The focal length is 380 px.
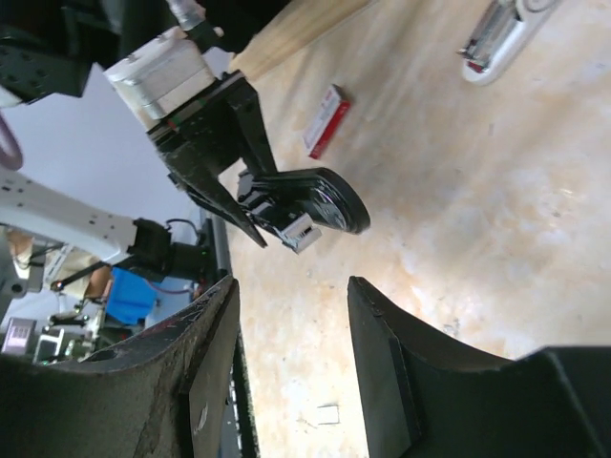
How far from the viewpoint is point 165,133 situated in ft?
0.82

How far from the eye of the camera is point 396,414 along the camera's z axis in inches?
3.02

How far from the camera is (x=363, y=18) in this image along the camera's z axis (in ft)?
1.22

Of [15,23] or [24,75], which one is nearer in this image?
[15,23]

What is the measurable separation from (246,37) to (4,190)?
0.34 metres

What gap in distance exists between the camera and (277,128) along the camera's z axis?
52.0cm

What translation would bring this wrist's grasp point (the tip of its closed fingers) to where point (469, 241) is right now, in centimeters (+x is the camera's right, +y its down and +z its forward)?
(9.8, -1.5, 6.4)

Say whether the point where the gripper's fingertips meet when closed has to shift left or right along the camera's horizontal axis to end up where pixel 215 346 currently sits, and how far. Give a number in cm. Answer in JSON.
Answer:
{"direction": "left", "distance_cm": 2.1}

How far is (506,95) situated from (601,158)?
68 mm

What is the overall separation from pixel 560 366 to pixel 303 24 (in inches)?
18.64

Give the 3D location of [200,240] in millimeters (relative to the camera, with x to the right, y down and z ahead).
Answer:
(-195, 16, 699)

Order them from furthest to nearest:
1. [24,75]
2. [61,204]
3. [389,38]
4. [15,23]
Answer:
[61,204]
[389,38]
[24,75]
[15,23]

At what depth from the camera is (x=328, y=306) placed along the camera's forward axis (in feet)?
1.06

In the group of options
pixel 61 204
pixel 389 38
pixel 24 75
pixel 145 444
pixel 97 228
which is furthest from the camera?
pixel 97 228

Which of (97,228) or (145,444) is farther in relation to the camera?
(97,228)

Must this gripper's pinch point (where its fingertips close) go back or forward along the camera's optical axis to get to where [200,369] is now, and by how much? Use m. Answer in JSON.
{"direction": "back", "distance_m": 0.064}

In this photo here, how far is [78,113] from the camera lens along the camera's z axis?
73.4cm

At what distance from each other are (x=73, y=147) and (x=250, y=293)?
57.0 centimetres

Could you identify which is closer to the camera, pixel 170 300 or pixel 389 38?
pixel 389 38

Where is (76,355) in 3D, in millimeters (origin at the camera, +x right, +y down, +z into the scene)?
(-1984, 1071, 3212)

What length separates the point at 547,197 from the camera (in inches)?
7.09

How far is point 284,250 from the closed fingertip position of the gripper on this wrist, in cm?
27.2

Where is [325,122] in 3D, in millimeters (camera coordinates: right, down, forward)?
(20, -109, 372)

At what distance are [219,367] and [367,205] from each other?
22.2cm

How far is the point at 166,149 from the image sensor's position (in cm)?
24.4

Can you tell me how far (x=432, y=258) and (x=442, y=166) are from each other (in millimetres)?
60

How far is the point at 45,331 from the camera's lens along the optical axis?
3318 millimetres
